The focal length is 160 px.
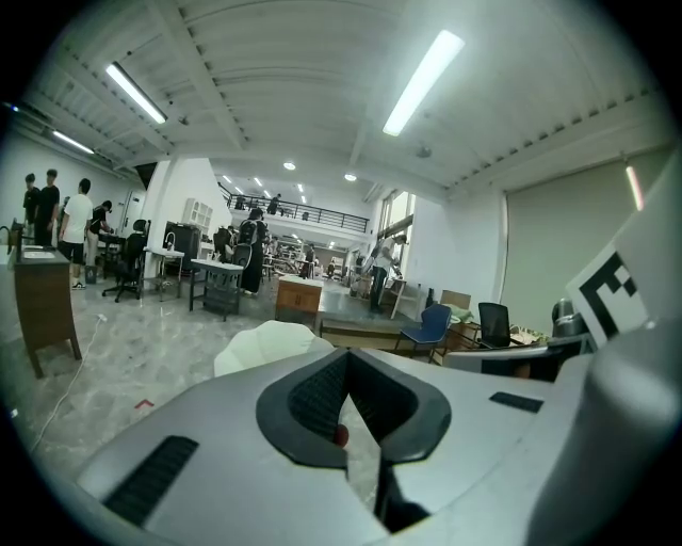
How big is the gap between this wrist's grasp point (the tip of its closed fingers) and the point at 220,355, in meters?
1.089

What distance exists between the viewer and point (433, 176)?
2295 millimetres

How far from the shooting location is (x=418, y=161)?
2.051 meters

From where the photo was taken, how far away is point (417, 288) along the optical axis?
122.02 inches

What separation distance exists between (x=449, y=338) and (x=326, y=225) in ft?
15.461

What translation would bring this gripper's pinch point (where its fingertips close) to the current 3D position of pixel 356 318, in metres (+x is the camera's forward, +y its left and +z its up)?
(2.413, -0.211, -0.721)

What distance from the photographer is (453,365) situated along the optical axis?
0.378 feet

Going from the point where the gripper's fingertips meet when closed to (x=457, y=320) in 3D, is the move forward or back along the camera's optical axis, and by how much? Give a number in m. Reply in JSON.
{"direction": "forward", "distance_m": 1.452}

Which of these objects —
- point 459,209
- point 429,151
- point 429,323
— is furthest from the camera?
point 459,209

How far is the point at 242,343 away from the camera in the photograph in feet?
3.027

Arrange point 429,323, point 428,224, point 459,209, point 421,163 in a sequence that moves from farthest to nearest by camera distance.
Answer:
point 428,224 > point 459,209 > point 421,163 > point 429,323

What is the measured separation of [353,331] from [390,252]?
1.570 metres

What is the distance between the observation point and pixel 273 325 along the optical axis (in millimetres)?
1166

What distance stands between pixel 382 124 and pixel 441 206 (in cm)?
203.1

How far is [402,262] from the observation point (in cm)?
462.2

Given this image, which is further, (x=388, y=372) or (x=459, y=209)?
(x=459, y=209)

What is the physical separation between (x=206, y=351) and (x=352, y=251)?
5.190m

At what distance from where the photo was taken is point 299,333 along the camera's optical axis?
121.4 cm

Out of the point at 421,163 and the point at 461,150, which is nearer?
the point at 461,150

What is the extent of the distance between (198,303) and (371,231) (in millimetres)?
5213

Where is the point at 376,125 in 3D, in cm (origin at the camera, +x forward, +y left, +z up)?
(155.6, -41.5, 178.2)

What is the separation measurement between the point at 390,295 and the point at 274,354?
3087 millimetres

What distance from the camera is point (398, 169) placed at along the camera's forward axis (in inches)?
92.46

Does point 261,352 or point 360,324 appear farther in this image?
point 360,324

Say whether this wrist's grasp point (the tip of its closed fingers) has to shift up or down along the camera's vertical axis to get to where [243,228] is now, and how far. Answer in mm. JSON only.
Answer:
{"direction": "up", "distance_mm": 723}

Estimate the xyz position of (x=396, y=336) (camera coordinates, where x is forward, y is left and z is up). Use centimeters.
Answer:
(227.3, -82.0, -100.5)

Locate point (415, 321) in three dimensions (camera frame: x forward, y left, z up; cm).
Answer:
(279.3, -135.2, -96.1)
